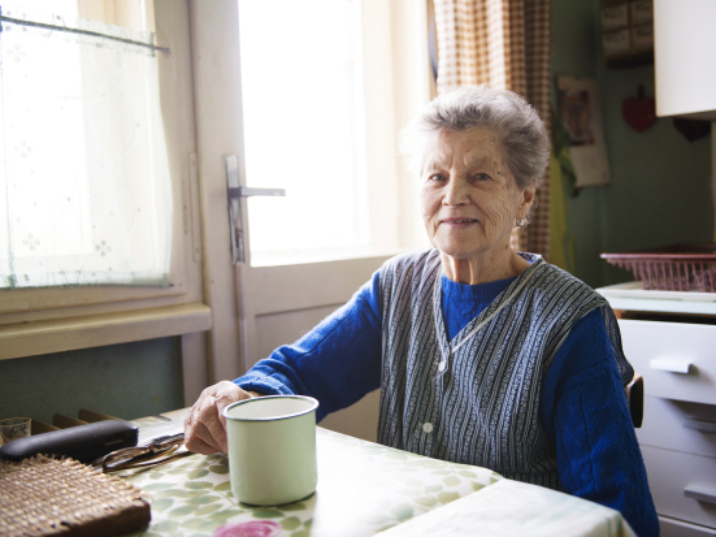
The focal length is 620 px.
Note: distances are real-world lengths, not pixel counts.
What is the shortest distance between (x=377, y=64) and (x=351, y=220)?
1.75ft

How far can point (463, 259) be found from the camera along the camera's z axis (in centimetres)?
118

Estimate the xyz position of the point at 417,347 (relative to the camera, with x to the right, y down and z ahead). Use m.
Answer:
(0.11, 0.15, 1.17)

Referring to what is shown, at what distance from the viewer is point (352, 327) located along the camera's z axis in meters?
1.24

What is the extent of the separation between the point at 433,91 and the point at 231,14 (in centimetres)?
76

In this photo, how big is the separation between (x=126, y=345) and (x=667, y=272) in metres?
1.46

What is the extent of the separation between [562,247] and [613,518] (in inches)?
78.6

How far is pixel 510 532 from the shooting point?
1.93 feet

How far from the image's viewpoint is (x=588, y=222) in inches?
106

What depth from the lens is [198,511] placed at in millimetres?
670

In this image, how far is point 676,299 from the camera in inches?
67.6

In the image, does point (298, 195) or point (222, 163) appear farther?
point (298, 195)

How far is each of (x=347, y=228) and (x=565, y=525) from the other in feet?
5.03

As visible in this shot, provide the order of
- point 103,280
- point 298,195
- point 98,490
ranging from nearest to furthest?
1. point 98,490
2. point 103,280
3. point 298,195

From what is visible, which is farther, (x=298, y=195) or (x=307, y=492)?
(x=298, y=195)

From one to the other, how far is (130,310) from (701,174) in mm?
2245

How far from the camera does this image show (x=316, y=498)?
0.69 meters

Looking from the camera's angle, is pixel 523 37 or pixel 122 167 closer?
pixel 122 167

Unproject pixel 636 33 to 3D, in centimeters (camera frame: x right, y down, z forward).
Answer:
(112, -95, 250)

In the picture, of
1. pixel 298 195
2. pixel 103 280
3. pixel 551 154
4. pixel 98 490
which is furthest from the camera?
pixel 551 154

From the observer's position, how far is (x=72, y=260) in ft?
4.18

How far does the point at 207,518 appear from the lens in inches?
25.7

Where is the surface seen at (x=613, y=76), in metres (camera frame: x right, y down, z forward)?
(1.12, -0.84, 2.70)
